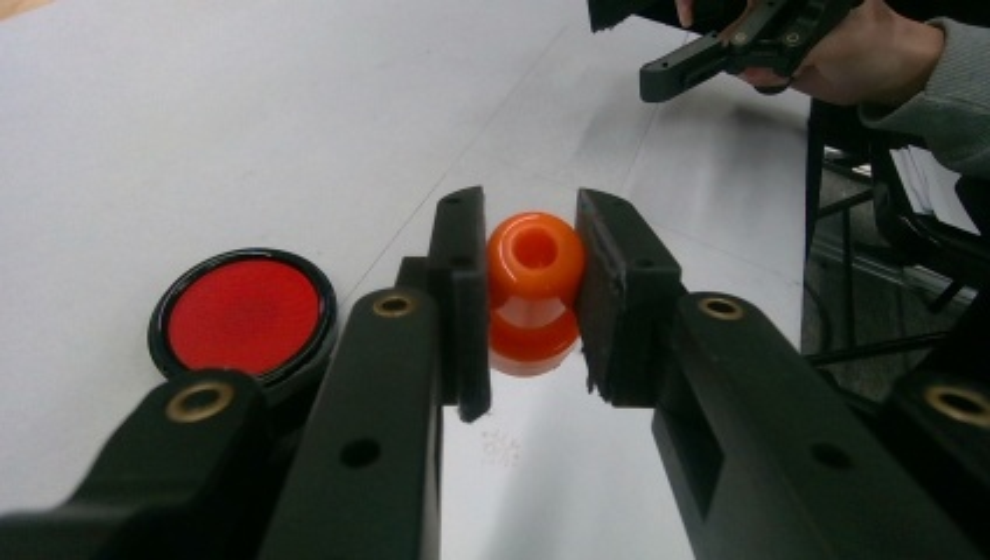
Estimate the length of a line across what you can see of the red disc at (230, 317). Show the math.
Physical size ≈ 5.5 cm
Edges: (169, 317), (316, 317)
Apparent size = 316 - 169 = 147 px
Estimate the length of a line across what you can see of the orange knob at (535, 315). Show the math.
Physical size ≈ 3.5 cm
Edges: (535, 213), (535, 374)
Apparent size = 374 - 213 = 161 px
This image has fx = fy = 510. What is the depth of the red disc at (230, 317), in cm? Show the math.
Depth = focal length · physical size / apparent size = 510 · 5.5 / 147 = 19.1 cm
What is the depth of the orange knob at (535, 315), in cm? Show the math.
Depth = focal length · physical size / apparent size = 510 · 3.5 / 161 = 11.1 cm
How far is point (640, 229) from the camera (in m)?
0.096
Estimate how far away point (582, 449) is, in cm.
19.7
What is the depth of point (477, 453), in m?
0.190
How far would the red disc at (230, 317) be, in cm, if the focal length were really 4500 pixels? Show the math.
Depth = focal length · physical size / apparent size = 4500 · 5.5 / 147 = 168.4 cm
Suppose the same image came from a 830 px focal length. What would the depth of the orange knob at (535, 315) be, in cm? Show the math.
Depth = focal length · physical size / apparent size = 830 · 3.5 / 161 = 18.0 cm
